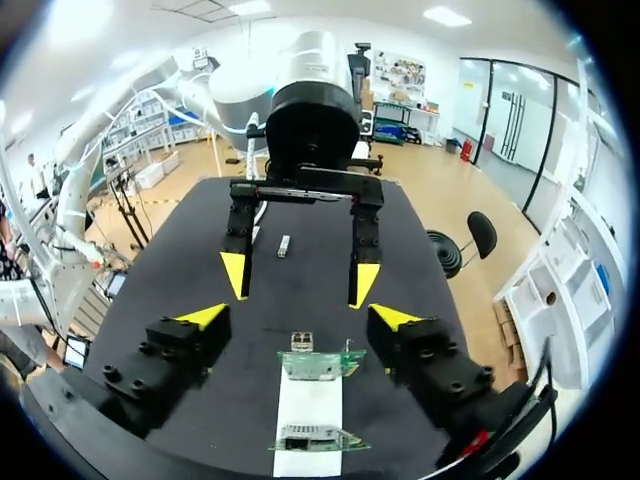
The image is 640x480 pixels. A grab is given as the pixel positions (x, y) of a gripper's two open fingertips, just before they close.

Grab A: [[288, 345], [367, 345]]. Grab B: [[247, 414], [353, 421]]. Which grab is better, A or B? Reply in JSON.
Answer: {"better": "A", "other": "misses"}

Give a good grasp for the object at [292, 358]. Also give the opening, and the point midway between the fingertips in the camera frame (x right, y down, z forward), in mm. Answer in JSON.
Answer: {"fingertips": [[271, 356], [370, 356]], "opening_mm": 79, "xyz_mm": [12, 99, 146]}

